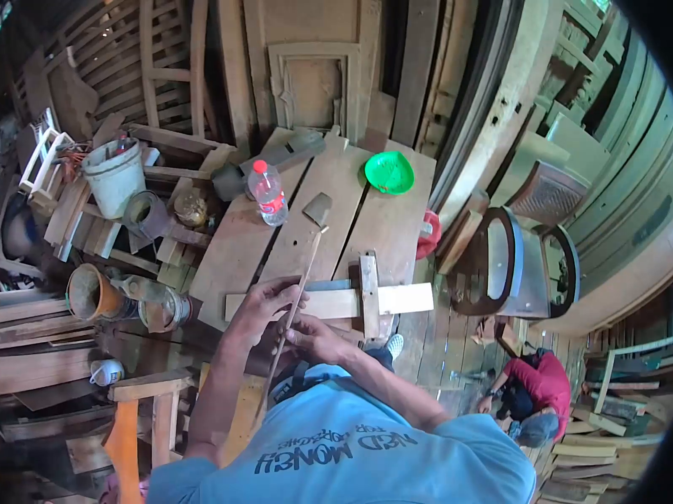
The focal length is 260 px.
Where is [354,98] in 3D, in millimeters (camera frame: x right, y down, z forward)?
(86, -609, 897)

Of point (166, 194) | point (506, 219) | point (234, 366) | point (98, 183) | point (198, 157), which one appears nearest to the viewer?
point (234, 366)

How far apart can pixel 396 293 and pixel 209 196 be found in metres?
0.778

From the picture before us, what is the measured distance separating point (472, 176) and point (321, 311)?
35.31 inches

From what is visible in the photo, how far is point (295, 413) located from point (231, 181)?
2.798ft

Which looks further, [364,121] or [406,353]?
[406,353]

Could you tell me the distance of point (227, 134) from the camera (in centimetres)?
121.1

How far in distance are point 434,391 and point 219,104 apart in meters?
1.993

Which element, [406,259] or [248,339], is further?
[406,259]

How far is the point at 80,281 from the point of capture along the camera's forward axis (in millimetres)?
824

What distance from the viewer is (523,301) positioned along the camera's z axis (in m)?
1.061

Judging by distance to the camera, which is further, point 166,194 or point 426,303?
point 166,194

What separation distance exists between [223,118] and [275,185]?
33.91 inches

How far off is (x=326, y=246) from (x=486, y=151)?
800 millimetres

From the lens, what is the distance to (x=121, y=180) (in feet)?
2.317

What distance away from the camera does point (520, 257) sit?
0.910 metres

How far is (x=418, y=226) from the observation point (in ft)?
2.918

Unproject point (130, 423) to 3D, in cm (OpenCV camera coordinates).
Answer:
(-65.2, 56.6, 49.5)

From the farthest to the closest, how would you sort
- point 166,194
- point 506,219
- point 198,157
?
point 198,157 → point 506,219 → point 166,194

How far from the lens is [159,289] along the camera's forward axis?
1.073m

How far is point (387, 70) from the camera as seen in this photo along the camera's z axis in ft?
3.238

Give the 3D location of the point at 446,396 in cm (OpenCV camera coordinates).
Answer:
(67.4, 83.7, 125.9)

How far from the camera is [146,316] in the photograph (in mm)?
1058
